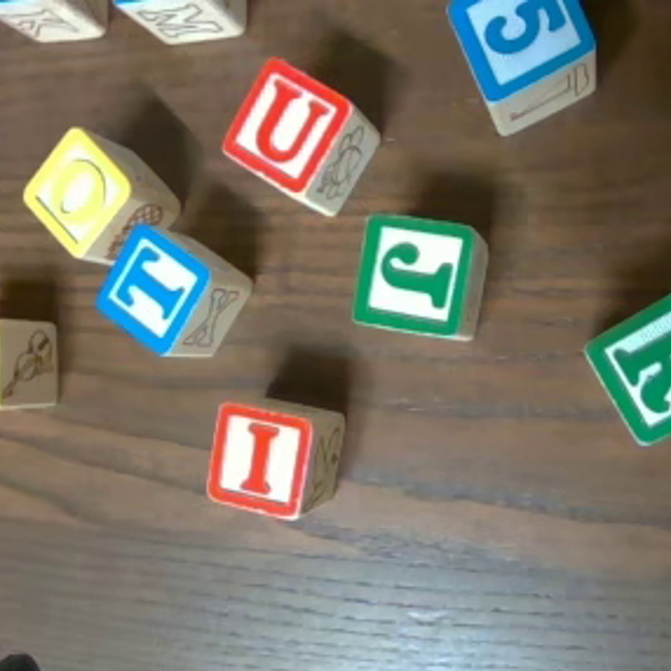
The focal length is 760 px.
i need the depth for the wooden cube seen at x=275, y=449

9 inches

